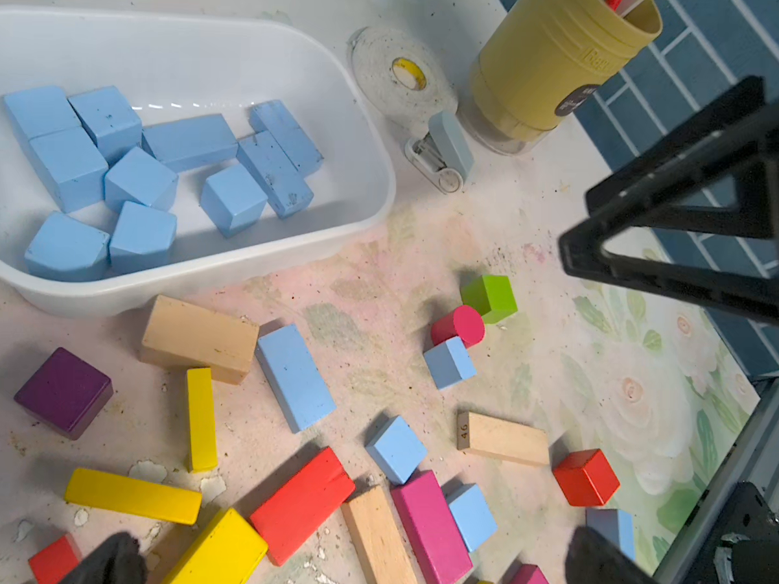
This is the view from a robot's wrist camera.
If the two objects were slid sideways until they lined up along the camera's line of sight, which would be blocked from view, the tape roll or the sky-blue block near x=285, y=358?
Answer: the tape roll
If a radar at the camera scanned the scene, which of the purple cube near x=65, y=393 or the tape roll would give the longer echo delay?
Answer: the tape roll
If this photo were mirrored horizontally, on which side of the tape roll would the gripper appear, left or right?
Answer: right
If you average the pixel positions of the sky-blue block near x=285, y=358 and the purple cube near x=65, y=393, is the result to the right or left of the sky-blue block near x=285, y=358?
Answer: left
Between the purple cube near x=65, y=393 and the sky-blue block near x=285, y=358, which would min() with key set to pixel x return, the sky-blue block near x=285, y=358 or the purple cube near x=65, y=393?
Answer: the purple cube
